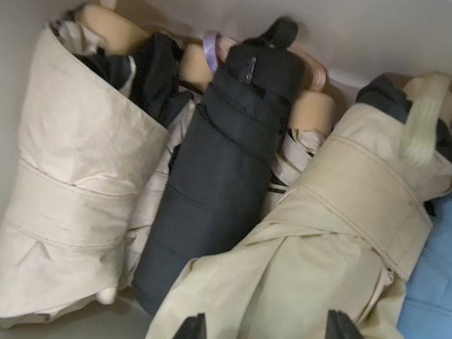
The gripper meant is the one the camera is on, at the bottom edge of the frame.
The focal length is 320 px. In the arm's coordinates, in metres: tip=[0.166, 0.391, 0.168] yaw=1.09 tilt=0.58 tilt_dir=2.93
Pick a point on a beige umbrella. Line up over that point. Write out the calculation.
Beige umbrella: at (303, 242)
Where the gripper would land: (274, 305)
Gap right in the picture ~ 0.011 m
Gap up in the picture ~ 0.020 m
Picture right, in the arm's axes = (cos(yaw), sin(yaw)) = (cos(1.09), sin(1.09)) = (0.462, 0.887)
Picture up, in the arm's axes = (-sin(yaw), cos(yaw)) = (-0.887, 0.462)
Move = gap right * picture right + gap up * picture up = 0.011 * (0.462, 0.887) + 0.020 * (-0.887, 0.462) = (-0.013, 0.019) m
New position = tip + move = (0.166, 0.391) + (-0.013, 0.019) = (0.153, 0.410) m
Distance to move = sqrt((-0.013)**2 + 0.019**2) = 0.023 m
Lined up already (within 0.02 m)? 0.023 >= 0.02, so no
